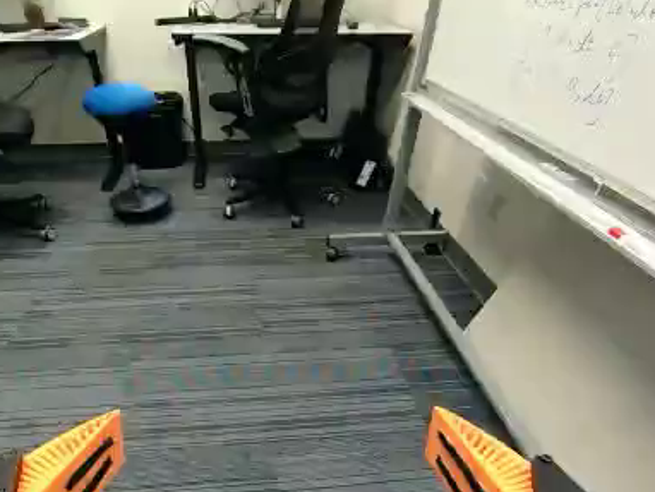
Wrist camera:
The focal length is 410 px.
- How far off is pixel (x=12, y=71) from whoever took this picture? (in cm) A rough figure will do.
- Approx. 248 centimetres
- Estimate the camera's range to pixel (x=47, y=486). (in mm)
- Approx. 106 millimetres
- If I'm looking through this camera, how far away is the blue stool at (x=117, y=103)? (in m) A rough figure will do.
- Approx. 1.80 metres
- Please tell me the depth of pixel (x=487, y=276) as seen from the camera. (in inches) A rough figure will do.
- Approx. 68 inches
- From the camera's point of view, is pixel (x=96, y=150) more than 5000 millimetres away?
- No
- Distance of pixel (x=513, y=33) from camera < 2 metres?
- Yes
